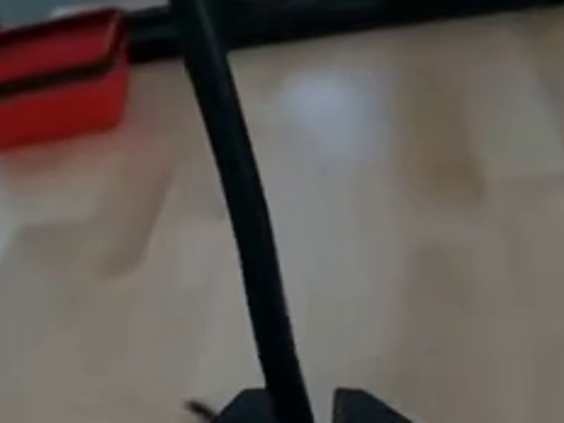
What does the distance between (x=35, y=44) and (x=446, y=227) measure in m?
0.364

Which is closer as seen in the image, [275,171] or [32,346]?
[32,346]

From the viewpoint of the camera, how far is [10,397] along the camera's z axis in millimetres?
322

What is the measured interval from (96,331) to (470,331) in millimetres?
163

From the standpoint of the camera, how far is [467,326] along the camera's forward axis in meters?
0.315

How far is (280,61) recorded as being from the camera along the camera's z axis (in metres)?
0.579

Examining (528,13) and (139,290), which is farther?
(528,13)

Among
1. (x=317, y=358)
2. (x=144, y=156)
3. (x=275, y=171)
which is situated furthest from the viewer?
(x=144, y=156)

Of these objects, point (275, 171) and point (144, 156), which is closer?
point (275, 171)

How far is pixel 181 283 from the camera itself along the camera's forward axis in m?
0.371

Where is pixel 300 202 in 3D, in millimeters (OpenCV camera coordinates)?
(9, -4, 415)

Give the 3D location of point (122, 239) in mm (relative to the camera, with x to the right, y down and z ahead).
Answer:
(-85, 15, 414)

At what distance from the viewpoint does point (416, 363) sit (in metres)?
0.302

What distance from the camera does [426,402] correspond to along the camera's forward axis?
28.5 centimetres

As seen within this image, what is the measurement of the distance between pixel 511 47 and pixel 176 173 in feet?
0.770

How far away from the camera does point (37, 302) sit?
37.7cm

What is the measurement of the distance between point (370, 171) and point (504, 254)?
0.101 metres

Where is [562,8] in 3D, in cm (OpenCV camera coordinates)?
(19.2, -13.8, 57.1)

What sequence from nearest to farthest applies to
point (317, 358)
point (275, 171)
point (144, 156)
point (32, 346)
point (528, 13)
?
point (317, 358) → point (32, 346) → point (275, 171) → point (144, 156) → point (528, 13)

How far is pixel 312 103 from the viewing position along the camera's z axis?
51.2cm

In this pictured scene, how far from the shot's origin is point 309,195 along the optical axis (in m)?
0.418

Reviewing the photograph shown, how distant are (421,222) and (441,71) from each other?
171mm

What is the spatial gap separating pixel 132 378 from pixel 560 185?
0.221 metres
